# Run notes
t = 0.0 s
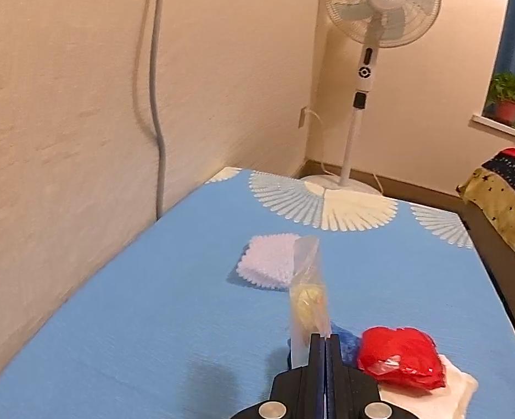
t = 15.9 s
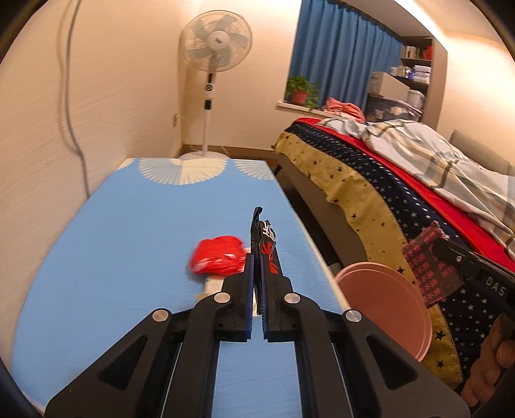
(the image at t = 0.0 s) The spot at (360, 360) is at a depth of 0.228 m.
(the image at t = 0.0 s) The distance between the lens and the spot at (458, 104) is 1.311 m.
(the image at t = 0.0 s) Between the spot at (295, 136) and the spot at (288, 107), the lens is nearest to the spot at (288, 107).
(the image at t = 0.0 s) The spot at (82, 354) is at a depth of 0.239 m.
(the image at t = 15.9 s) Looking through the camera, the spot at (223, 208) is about 0.392 m away.
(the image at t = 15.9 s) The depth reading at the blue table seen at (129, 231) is 0.288 m.
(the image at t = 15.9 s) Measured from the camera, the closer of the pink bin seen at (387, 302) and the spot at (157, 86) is the pink bin seen at (387, 302).
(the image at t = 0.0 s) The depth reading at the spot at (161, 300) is 0.313 m.
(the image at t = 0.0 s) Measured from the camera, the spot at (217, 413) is 0.208 m away.
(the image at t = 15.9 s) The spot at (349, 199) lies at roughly 0.565 m from the camera.
